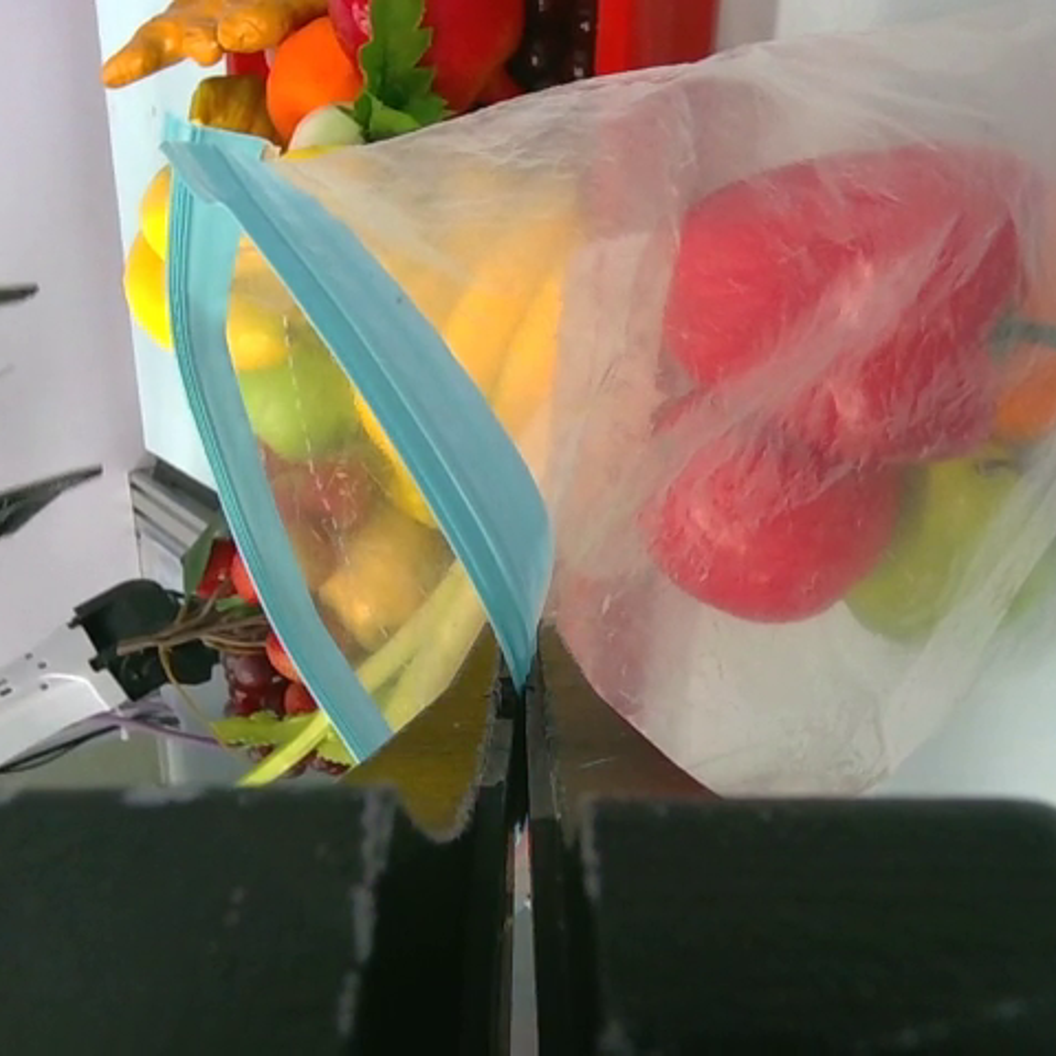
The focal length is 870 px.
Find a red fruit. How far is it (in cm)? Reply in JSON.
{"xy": [764, 529], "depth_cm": 26.7}
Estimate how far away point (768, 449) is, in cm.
25.8
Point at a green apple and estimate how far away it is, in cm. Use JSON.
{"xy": [953, 500], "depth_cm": 27.9}
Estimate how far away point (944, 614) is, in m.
0.304
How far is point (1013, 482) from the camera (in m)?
0.280
